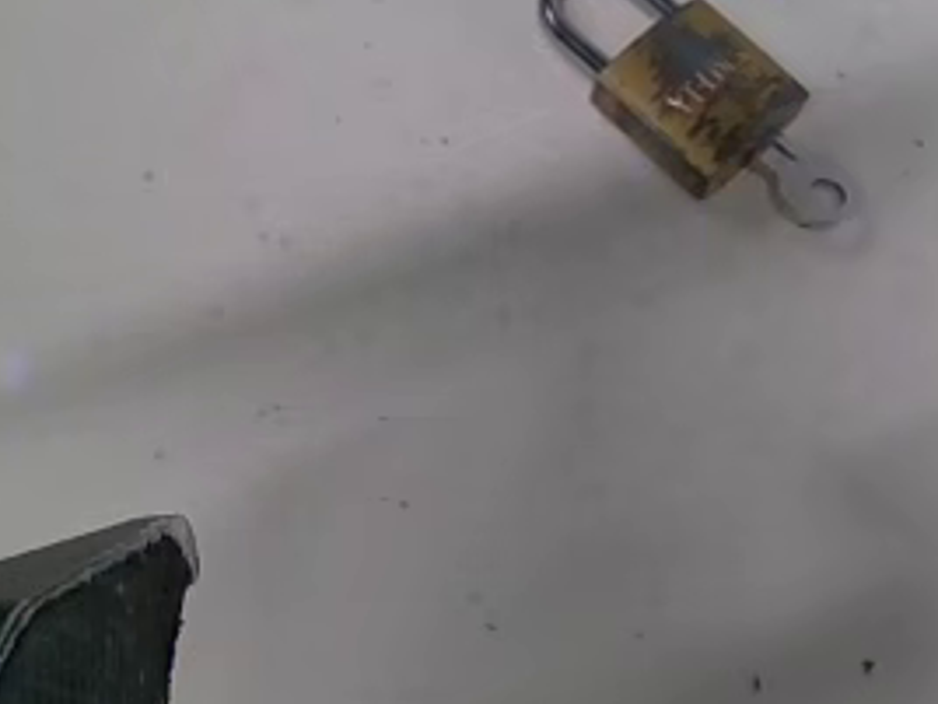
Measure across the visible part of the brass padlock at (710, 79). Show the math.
Physical span ≈ 2.3 cm
Endpoints: (644, 152), (748, 38)
Span in pixels = sqrt((748 - 644)^2 + (152 - 38)^2) = 154 px
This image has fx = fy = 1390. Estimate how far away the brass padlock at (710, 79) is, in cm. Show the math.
Distance from the camera = focal length * physical span / span in pixels = 1390 * 2.3 / 154 = 20.8 cm
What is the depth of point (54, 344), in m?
0.184
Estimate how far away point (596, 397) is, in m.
0.188
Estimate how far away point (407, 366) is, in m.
0.187
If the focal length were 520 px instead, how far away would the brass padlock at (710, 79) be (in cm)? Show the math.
Distance from the camera = focal length * physical span / span in pixels = 520 * 2.3 / 154 = 7.8 cm
